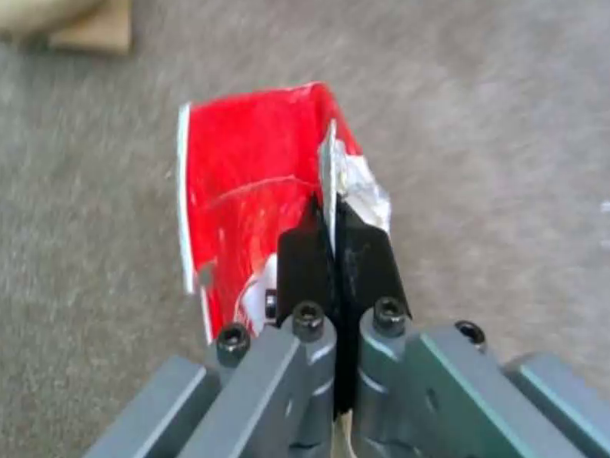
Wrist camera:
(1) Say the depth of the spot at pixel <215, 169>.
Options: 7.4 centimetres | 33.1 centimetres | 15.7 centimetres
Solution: 15.7 centimetres
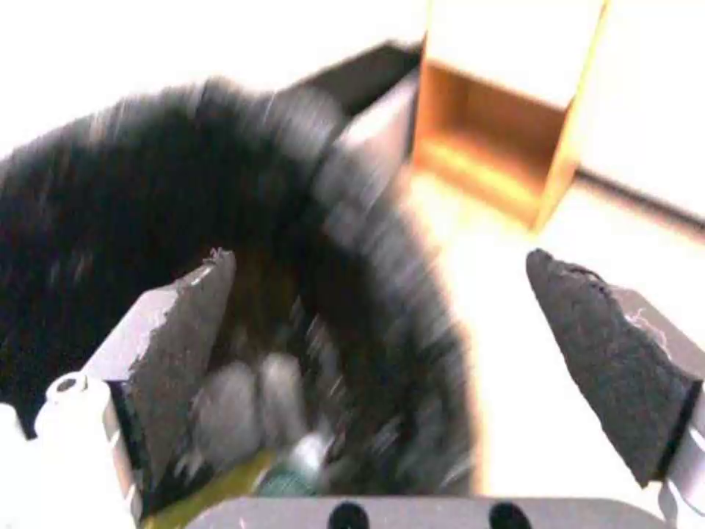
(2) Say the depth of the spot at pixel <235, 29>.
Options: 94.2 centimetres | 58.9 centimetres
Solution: 58.9 centimetres
